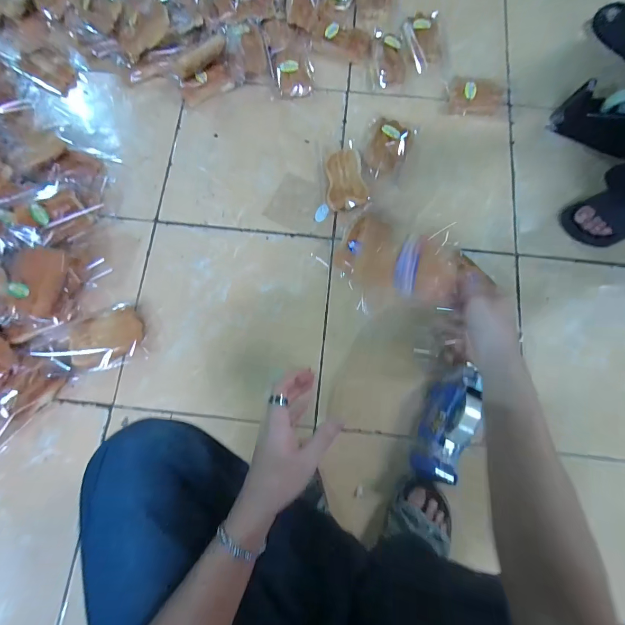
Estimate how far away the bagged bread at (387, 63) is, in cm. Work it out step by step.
Edge pixels: (385, 32), (385, 89)
Physical span ≈ 14.4 cm
Apparent span = 89 − 32 = 57 px
Focal length ≈ 330 px
Depth = focal length × physical span / apparent span = 330 × 14.4 / 57 = 83.4 cm
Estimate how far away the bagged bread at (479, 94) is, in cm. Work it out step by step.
Edge pixels: (446, 94), (505, 100)
Physical span ≈ 14.5 cm
Apparent span = √((505 − 446)² + (100 − 94)²) = 59 px
Depth = focal length × physical span / apparent span = 330 × 14.5 / 59 = 81.1 cm
